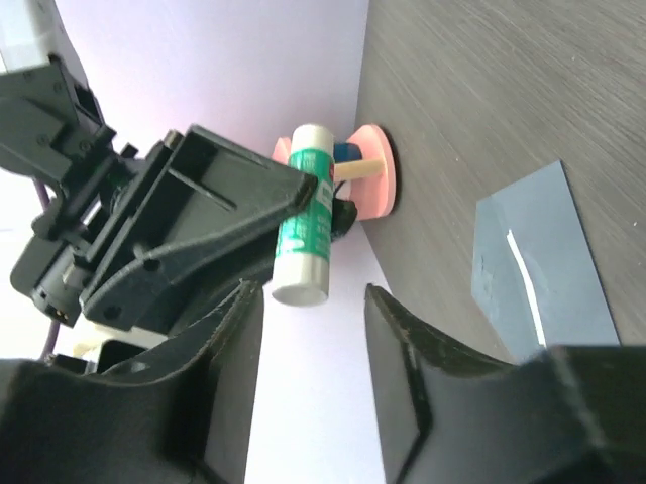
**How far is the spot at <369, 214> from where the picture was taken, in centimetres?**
79.1

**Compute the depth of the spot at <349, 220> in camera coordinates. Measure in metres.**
0.149

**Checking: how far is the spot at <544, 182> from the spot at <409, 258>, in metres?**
0.357

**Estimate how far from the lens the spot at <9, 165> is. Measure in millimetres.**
221

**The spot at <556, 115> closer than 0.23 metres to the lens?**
Nope

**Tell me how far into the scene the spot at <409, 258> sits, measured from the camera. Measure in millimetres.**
713

